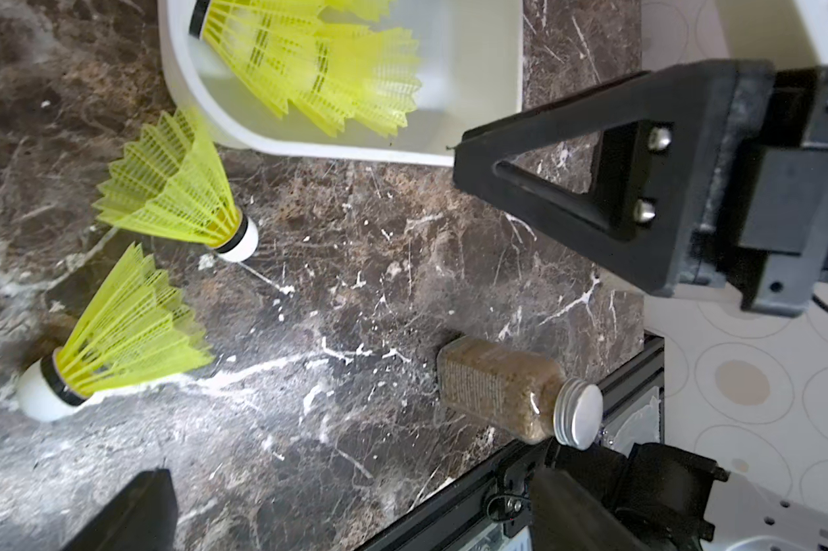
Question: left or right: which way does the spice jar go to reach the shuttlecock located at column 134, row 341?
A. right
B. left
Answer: B

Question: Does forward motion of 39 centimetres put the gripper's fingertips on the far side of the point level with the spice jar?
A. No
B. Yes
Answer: B

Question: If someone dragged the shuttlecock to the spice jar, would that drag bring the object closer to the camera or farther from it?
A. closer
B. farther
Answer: B

